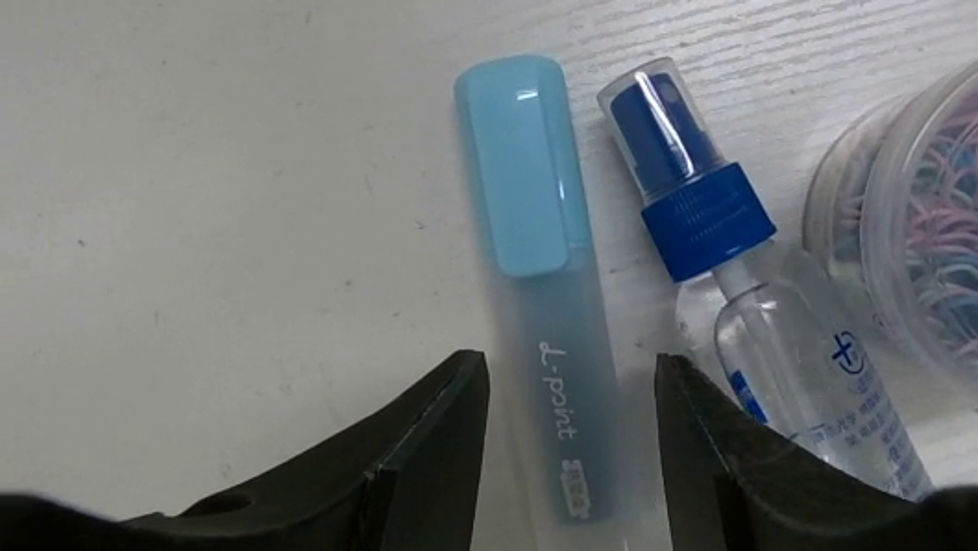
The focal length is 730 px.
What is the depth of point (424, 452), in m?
0.097
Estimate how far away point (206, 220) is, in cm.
16.5
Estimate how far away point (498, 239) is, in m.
0.146
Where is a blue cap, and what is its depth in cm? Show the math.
Location: (511, 100)
Edges: (504, 60), (544, 272)
Span in pixels = √((544 − 504)² + (272 − 60)²) = 216 px
Actual span ≈ 4.4 cm
Distance from the camera = focal length × actual span / span in pixels = 730 × 4.4 / 216 = 14.9 cm
